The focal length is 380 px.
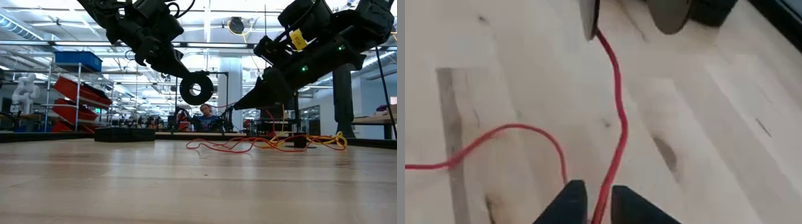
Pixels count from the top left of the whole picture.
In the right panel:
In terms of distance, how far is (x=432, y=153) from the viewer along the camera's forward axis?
0.193m

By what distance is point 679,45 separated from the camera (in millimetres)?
350

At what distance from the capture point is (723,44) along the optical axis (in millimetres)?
377

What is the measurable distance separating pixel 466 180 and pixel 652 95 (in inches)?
6.05

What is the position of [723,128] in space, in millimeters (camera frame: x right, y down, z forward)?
(88, 13, 285)

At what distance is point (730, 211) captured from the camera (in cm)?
23.0

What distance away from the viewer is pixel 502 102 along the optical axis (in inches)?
9.27

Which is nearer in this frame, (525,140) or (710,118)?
(525,140)

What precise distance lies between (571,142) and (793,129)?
0.614ft

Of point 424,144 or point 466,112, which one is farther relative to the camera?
point 466,112

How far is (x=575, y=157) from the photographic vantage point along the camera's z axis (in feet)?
0.728

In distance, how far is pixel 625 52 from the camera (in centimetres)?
31.6

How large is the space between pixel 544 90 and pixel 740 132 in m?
0.148

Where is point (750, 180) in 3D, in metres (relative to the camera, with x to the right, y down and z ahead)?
(0.096, 0.046, 0.255)

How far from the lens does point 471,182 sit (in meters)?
0.188

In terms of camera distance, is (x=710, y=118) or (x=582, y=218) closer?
(x=582, y=218)
